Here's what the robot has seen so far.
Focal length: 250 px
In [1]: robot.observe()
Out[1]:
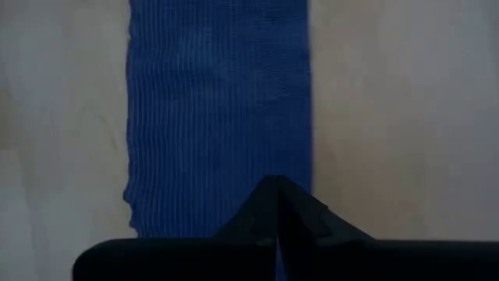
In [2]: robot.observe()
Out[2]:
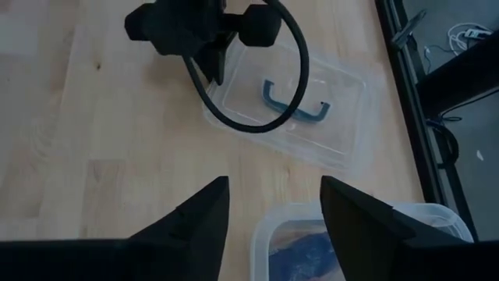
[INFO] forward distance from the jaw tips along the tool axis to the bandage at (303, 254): 16.0 cm
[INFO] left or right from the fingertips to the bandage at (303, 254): Right
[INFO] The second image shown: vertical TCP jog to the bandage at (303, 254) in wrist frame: Down 19.6 cm
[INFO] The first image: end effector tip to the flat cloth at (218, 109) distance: 5.4 cm
